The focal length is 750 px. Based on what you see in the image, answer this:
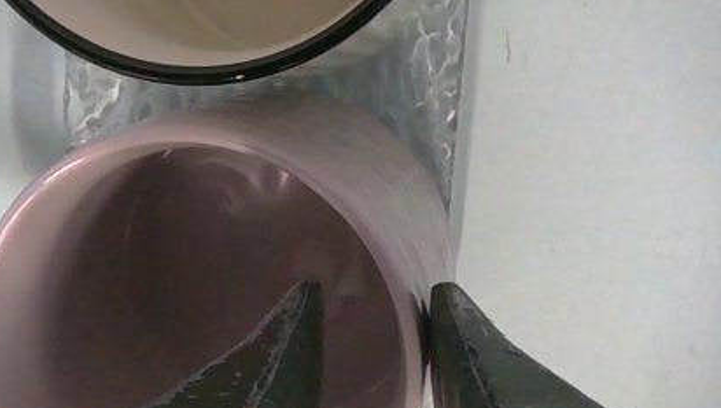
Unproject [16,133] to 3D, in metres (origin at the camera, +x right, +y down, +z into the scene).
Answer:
(-0.105, -0.021, 0.233)

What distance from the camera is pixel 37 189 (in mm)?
137

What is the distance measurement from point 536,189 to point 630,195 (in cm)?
2.7

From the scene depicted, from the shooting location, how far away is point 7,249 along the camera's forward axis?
0.469 feet

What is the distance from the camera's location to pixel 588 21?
0.209m

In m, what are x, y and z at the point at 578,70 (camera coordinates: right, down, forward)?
(0.062, -0.037, 0.212)

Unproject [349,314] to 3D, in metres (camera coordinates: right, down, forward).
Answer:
(-0.003, 0.028, 0.192)

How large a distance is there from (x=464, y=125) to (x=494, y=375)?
0.131 meters

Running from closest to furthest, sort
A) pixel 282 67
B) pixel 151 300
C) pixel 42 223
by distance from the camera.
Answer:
pixel 282 67
pixel 42 223
pixel 151 300

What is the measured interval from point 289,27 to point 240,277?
0.070 m

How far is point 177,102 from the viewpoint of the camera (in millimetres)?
225

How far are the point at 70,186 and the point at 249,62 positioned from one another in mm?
47

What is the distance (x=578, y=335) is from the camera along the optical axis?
0.223 m

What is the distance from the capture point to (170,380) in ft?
0.628

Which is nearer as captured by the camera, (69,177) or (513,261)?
(69,177)

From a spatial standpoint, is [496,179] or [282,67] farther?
[496,179]

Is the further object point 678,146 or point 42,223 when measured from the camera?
point 678,146

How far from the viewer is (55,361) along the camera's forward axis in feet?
0.534

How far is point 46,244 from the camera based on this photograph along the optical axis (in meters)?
0.154

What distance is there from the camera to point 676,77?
0.686 ft

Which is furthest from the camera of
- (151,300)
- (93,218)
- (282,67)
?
(151,300)

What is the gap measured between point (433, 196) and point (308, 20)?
0.060m

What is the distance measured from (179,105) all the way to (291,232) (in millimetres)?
54
